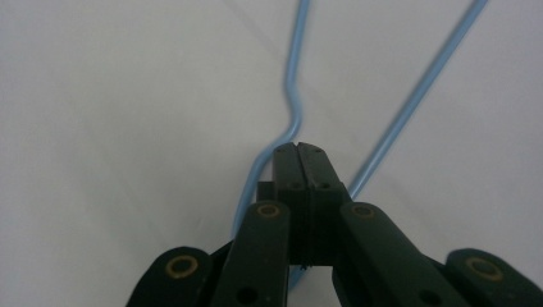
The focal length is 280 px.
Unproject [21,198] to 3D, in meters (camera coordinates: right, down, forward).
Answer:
(-0.114, 0.021, 0.126)

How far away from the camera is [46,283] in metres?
0.118

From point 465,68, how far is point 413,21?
0.105 feet

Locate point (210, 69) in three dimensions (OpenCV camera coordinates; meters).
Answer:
(-0.029, -0.039, 0.131)

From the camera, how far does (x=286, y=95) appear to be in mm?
127

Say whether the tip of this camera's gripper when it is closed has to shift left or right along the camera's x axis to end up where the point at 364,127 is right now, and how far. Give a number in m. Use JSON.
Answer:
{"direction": "right", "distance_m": 0.032}

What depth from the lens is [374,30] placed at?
13.0 centimetres

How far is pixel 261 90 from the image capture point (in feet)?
0.420

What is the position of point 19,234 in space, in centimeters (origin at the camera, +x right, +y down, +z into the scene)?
(-11.1, 3.6, 12.3)

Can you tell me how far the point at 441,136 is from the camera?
119mm

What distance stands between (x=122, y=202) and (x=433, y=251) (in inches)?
5.20

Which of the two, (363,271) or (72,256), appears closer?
(363,271)

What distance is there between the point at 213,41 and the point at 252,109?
0.040 m

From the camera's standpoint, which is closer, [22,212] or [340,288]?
[340,288]

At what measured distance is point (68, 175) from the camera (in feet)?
0.414

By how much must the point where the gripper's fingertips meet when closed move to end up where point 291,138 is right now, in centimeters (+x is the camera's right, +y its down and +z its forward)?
(0.0, -1.3, 1.0)

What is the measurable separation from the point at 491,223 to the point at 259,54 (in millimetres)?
122

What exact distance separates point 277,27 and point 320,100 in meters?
0.042

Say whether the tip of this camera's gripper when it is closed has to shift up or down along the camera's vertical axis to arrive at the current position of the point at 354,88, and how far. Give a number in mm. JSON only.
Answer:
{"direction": "up", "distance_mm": 35}

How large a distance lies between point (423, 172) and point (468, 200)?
0.021 meters

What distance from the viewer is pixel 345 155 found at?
12.0 cm

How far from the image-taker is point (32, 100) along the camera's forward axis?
135mm

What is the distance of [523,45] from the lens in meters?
0.124

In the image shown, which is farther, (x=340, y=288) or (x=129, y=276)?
(x=129, y=276)

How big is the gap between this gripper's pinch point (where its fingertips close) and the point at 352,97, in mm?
44
